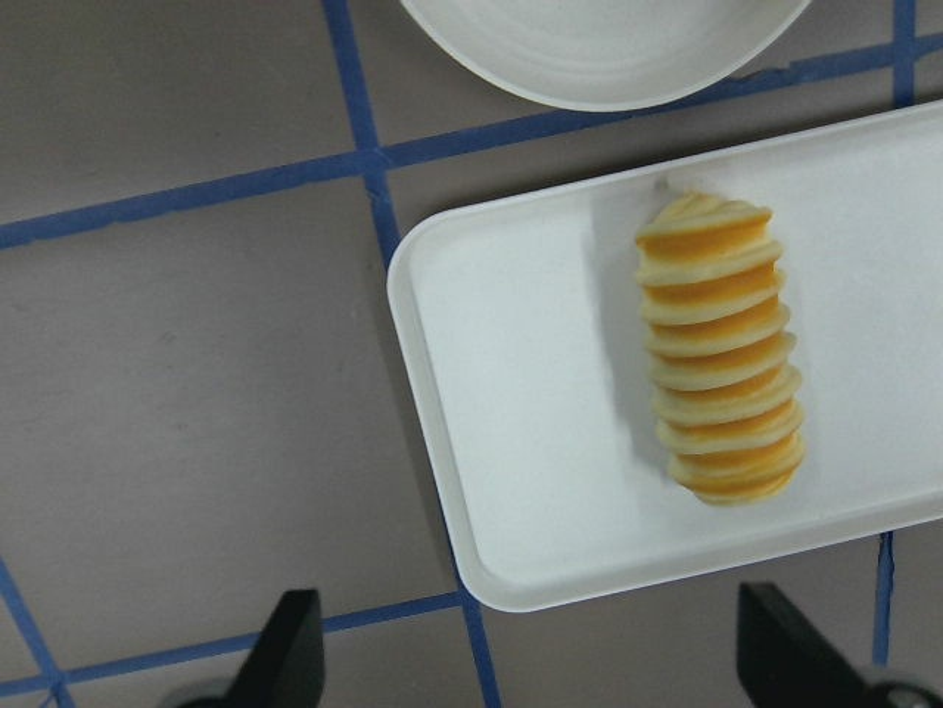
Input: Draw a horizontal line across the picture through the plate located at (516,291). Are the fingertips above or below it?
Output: below
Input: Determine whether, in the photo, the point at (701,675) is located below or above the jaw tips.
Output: below
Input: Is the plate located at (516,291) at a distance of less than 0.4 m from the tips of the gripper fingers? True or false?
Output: true
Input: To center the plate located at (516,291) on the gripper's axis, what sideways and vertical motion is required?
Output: right: 0.007 m, up: 0.069 m
